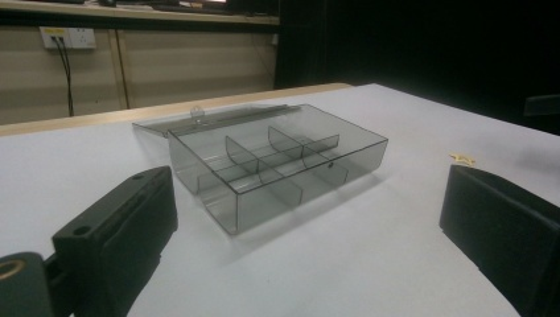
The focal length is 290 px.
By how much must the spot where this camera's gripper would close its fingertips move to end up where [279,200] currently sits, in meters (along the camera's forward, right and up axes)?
(0.108, -0.010, -0.024)

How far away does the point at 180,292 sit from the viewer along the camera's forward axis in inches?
6.69

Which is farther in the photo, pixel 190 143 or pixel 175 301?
pixel 190 143

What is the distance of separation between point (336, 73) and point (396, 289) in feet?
3.676

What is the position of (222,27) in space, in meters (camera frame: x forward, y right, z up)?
(1.312, -0.265, 0.605)

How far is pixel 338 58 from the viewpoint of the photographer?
3.861ft

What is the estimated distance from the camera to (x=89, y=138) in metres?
0.324

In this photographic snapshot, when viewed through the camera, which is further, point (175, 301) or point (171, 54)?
point (171, 54)

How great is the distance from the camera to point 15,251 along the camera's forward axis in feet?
0.601

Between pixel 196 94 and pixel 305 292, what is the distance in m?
1.472

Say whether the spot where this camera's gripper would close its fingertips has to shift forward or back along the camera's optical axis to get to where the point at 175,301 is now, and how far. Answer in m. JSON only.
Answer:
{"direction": "forward", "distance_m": 0.051}

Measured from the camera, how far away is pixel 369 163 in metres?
0.290

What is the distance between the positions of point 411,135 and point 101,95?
131.1 centimetres

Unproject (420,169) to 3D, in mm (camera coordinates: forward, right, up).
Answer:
(341, 167, -13)

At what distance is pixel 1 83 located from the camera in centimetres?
105.4

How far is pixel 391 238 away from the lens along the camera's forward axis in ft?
0.757

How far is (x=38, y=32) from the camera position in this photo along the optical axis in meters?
1.051

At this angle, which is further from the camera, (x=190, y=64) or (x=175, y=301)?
(x=190, y=64)

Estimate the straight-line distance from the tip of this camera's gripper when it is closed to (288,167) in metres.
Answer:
0.184

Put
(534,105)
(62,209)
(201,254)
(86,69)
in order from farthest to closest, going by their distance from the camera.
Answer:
(86,69) → (534,105) → (62,209) → (201,254)

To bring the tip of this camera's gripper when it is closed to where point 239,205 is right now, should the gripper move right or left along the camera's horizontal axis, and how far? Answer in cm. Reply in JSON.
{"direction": "left", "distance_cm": 3.7}

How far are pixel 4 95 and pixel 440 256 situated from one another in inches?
58.00

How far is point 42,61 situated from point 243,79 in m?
0.893

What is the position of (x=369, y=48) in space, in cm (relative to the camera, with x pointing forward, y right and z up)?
(104.1, 32.4, 40.3)

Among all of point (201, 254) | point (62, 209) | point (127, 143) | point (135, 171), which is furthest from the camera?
point (127, 143)

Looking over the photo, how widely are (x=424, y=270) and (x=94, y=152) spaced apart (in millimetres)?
326

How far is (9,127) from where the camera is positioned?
0.378 metres
